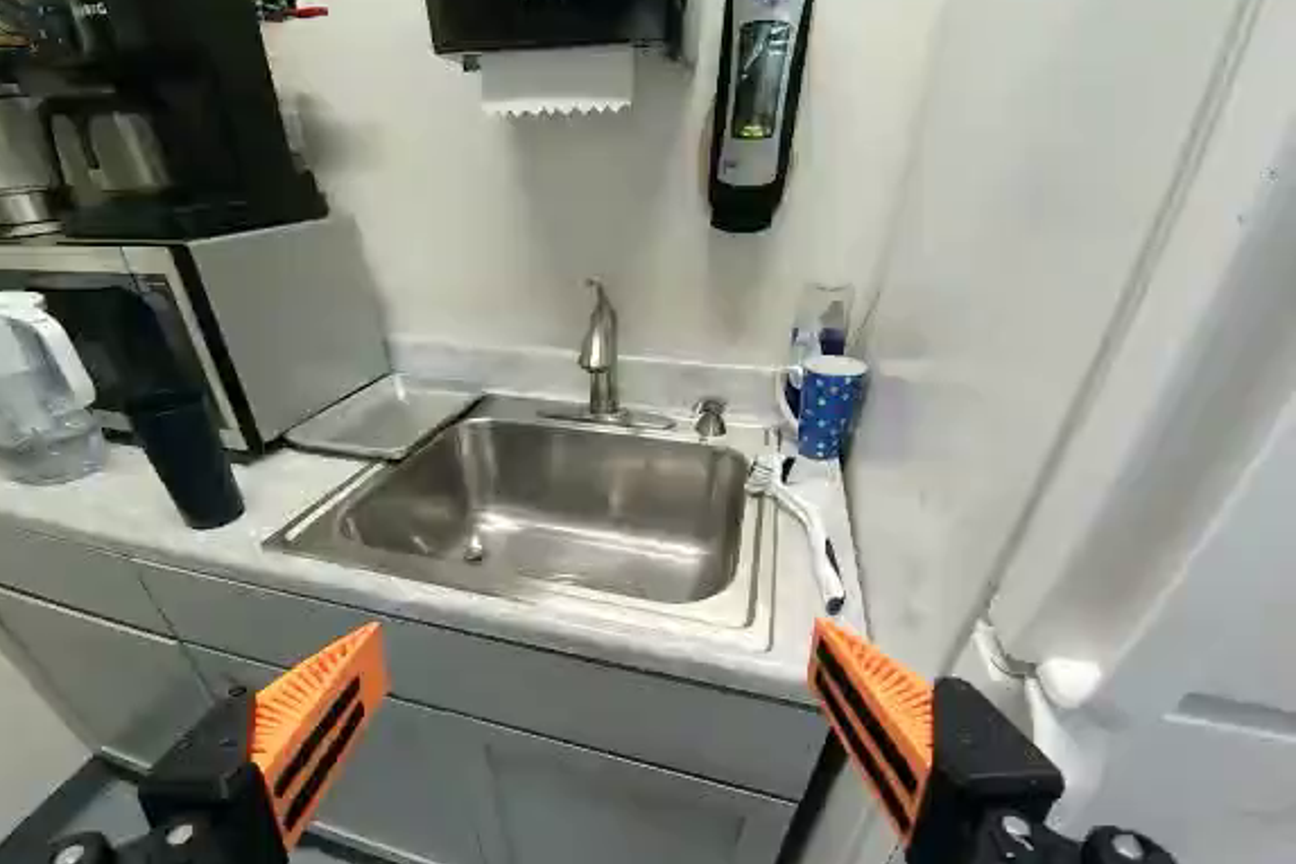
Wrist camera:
Horizontally speaking, is the black tumbler between the blue dotted cup and the left edge of the image? yes
If the image were mirrored left-to-right, which side would the blue dotted cup be on relative to the black tumbler, right or left? left
